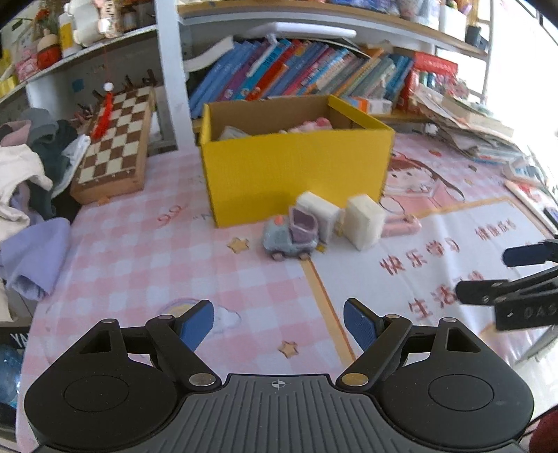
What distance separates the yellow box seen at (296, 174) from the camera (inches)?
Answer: The camera is 11.9 inches from the yellow box seen at (296, 174).
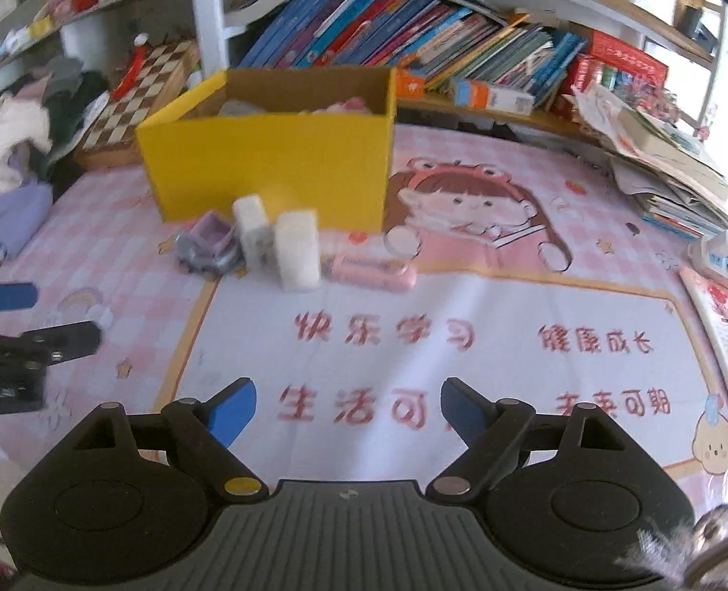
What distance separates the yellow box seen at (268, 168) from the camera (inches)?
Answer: The camera is 11.3 inches from the yellow box seen at (268, 168).
